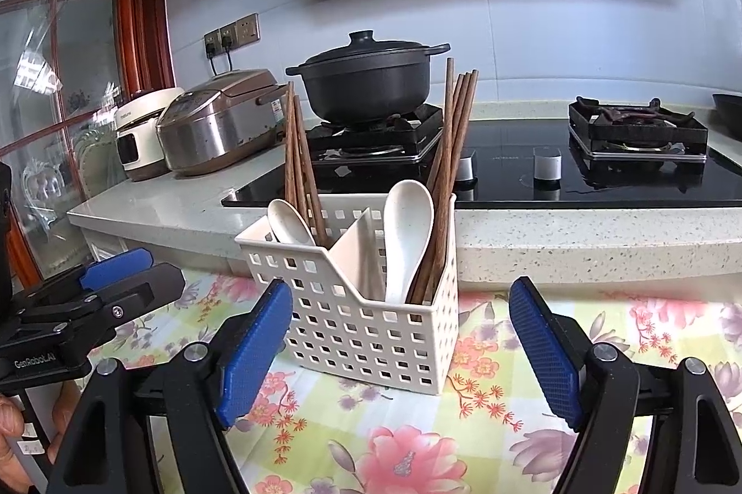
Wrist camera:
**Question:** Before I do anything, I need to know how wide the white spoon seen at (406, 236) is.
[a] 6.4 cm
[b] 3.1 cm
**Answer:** [b]

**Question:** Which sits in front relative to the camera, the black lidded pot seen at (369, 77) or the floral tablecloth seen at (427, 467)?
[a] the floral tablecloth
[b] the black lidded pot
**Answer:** [a]

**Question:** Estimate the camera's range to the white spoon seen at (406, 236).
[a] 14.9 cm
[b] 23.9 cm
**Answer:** [b]

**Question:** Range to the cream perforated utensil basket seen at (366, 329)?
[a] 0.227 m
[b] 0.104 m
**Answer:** [a]

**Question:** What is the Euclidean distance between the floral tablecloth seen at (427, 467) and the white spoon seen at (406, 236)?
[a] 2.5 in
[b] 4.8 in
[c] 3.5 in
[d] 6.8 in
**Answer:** [d]

